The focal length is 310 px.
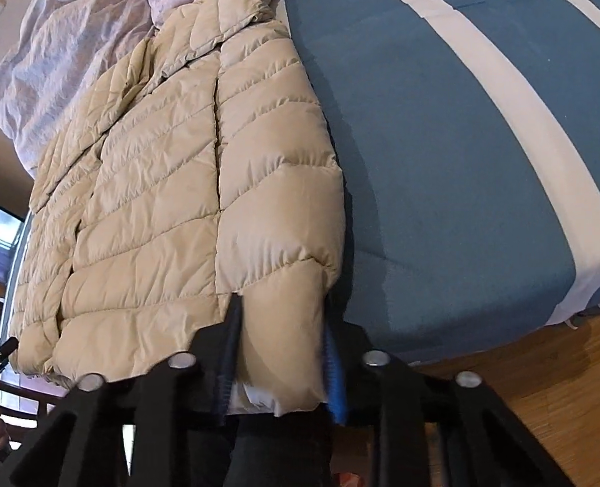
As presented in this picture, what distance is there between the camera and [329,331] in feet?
0.317

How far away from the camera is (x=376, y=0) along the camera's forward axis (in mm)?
211

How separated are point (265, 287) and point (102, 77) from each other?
0.459 meters

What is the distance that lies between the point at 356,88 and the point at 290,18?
0.169 m

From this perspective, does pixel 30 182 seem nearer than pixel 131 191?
No

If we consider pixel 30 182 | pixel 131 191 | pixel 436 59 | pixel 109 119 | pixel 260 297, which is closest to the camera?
pixel 260 297

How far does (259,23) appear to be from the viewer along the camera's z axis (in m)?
0.229

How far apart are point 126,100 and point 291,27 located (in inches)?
8.46

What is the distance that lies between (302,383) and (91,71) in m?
0.694

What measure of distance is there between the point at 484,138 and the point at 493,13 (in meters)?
0.125

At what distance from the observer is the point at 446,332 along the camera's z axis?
0.112 meters

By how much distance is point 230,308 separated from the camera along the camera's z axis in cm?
10.9

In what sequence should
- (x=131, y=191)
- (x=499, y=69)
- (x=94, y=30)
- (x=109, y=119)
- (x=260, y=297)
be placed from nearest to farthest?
1. (x=260, y=297)
2. (x=499, y=69)
3. (x=131, y=191)
4. (x=109, y=119)
5. (x=94, y=30)

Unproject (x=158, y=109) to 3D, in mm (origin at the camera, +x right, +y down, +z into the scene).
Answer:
(-133, -126, 250)

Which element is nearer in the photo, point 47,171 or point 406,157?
point 406,157

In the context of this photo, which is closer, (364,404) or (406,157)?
(364,404)

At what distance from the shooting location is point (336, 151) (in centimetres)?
16.8

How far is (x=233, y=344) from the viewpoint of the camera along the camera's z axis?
9.2 centimetres

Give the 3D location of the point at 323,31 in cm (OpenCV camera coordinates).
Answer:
(2.4, -18.6, 22.6)

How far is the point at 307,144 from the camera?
142 millimetres

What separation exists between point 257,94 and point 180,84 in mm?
127

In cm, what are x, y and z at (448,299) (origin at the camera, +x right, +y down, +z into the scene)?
(6.0, 2.3, 11.3)

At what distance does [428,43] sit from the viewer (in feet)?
0.533
